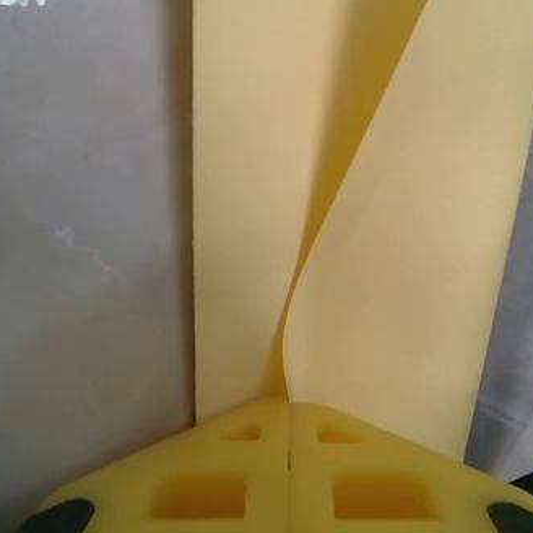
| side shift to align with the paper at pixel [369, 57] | 11 mm to the right |
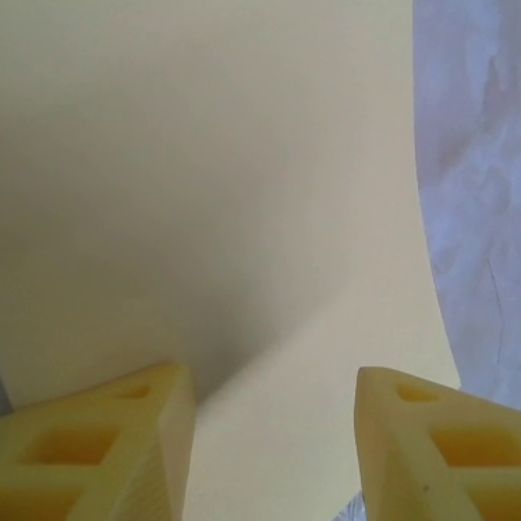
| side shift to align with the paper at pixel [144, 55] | 20 mm to the left |
